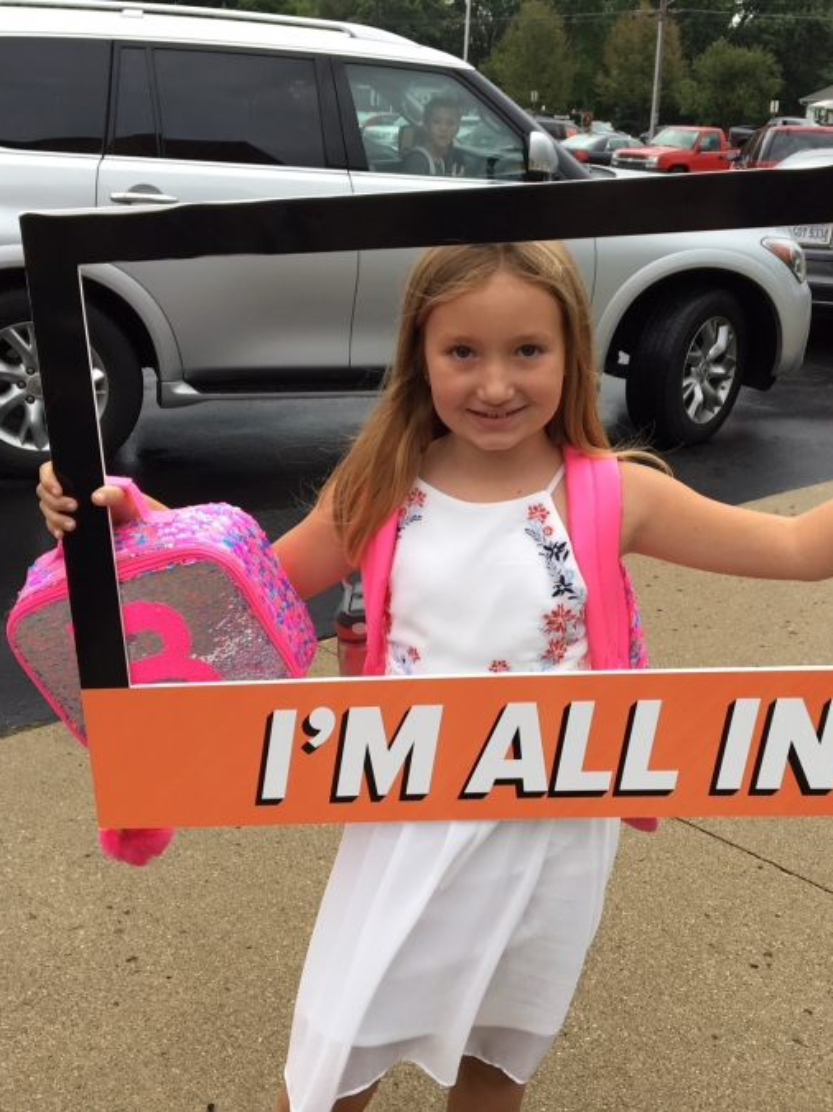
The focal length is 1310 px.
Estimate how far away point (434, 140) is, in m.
5.76
